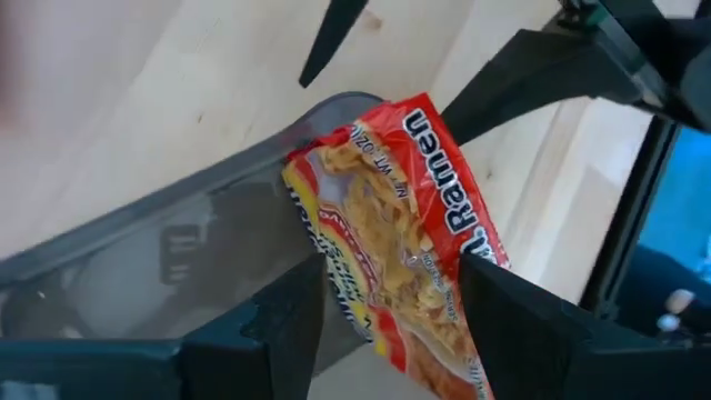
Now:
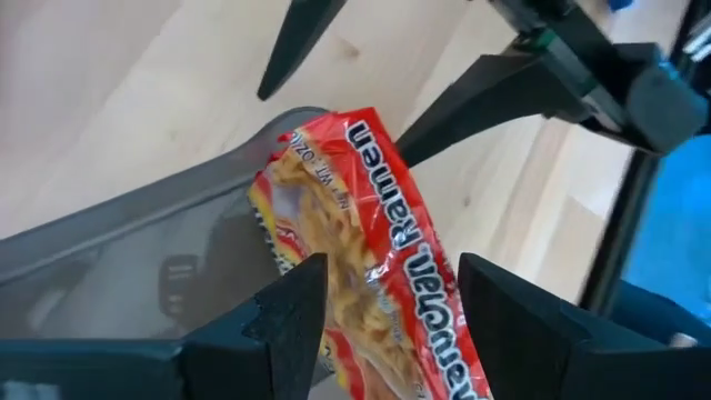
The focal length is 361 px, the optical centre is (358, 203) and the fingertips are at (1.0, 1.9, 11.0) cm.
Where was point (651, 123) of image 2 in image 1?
[704, 103]
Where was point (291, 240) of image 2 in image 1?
[334, 222]
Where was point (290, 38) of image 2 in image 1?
[329, 33]
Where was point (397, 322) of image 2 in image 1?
[451, 301]
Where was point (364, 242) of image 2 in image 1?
[421, 227]
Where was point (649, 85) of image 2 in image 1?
[706, 65]
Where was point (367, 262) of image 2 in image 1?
[423, 245]
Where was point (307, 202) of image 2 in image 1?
[357, 188]
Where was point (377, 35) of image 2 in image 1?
[400, 3]
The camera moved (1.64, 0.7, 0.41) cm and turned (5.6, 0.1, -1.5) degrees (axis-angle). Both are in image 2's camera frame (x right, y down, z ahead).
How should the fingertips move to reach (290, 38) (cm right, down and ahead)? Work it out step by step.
Same point in image 1: (329, 33)
Lens distortion: small
With the camera's turn undone = (329, 33) rotated by (-5.6, -0.1, 1.5) degrees = (333, 74)
Shift in x = 333 - 290 = 43 px
Pixels from centre = 333 - 358 = -25 px
Depth = (focal length * move right - pixels from centre * move ahead) / shift = (361 * 1.64 - (-25) * 0.41) / 43 = (592.04 - (-10.25)) / 43 = 602.29 / 43 = 14.0 cm
Right of the camera = (x - centre x) * depth / focal length = (290 - 358) * 14.0 / 361 = -2.6 cm
Down from the camera = (y - centre y) * depth / focal length = (38 - 203) * 14.0 / 361 = -6.4 cm
From the fingertips = (right, down, depth) - fingertips = (-2.6, -6.4, 14.0) - (1.0, 1.9, 11.0) = (-3.6, -8.3, 3.0) cm
Between the fingers? no
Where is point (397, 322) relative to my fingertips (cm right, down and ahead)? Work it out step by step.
Same point in image 1: (451, 301)
Lens distortion: small
With the camera's turn undone = (451, 301) rotated by (-5.6, -0.1, 1.5) degrees = (450, 342)
Shift in x = 450 - 397 = 53 px
Pixels from centre = 450 - 358 = 92 px
Depth = (focal length * move right - pixels from centre * move ahead) / shift = (361 * 1.64 - 92 * 0.41) / 53 = (592.04 - 37.72) / 53 = 554.32 / 53 = 10.5 cm
Right of the camera = (x - centre x) * depth / focal length = (397 - 358) * 10.5 / 361 = 1.1 cm
Down from the camera = (y - centre y) * depth / focal length = (322 - 203) * 10.5 / 361 = 3.5 cm
From the fingertips = (right, down, depth) - fingertips = (1.1, 3.5, 10.5) - (1.0, 1.9, 11.0) = (0.1, 1.6, -0.5) cm
Between the fingers? maybe
